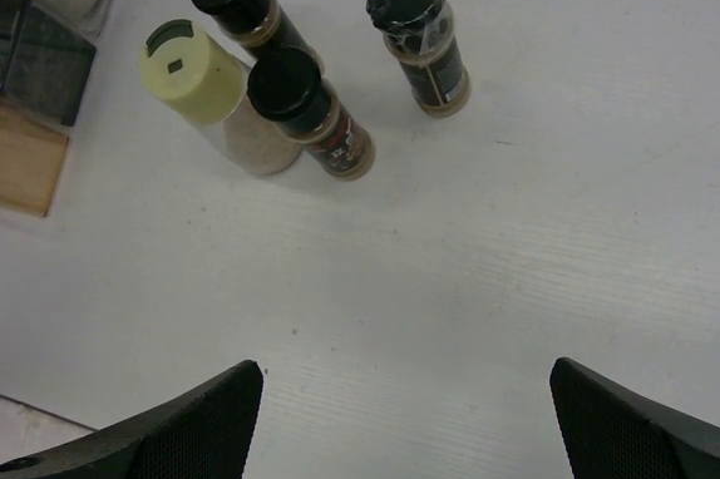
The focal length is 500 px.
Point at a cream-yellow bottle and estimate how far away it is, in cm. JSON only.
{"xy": [188, 72], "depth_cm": 26.2}
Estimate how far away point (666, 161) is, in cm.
30.1
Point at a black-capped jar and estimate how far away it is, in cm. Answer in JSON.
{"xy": [289, 90], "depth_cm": 24.8}
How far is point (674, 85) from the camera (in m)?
0.304
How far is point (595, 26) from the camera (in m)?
0.318
